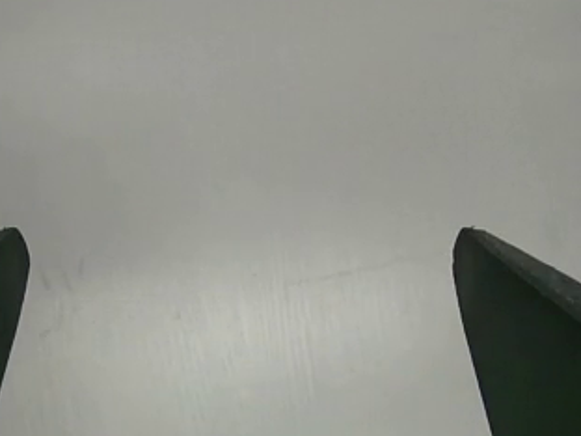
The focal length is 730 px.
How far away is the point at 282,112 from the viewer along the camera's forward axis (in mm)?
445

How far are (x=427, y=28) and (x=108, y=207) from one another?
0.773 ft

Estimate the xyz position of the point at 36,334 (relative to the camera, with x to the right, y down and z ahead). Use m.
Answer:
(-0.142, 0.066, 0.398)

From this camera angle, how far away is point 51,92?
40.8 centimetres

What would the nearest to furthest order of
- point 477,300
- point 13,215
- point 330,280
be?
point 477,300 < point 13,215 < point 330,280

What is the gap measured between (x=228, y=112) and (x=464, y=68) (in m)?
0.162

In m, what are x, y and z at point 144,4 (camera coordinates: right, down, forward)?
(-0.090, -0.127, 0.427)

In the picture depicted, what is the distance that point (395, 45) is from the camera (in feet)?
1.540

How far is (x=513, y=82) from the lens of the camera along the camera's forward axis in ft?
1.607

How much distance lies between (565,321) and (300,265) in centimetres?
34.2

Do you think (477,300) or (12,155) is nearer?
(477,300)

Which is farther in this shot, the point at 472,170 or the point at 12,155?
the point at 472,170

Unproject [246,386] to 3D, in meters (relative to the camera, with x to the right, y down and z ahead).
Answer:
(-0.028, 0.099, 0.429)

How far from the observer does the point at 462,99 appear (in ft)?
1.570

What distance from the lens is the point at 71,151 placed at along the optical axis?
0.409 m

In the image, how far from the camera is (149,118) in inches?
16.65

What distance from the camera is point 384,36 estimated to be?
46.8 cm

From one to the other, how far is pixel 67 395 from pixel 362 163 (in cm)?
22.0

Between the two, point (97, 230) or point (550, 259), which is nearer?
point (97, 230)

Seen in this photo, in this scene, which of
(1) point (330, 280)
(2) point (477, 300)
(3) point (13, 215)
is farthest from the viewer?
(1) point (330, 280)

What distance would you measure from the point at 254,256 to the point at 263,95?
0.097 metres

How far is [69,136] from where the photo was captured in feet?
1.343
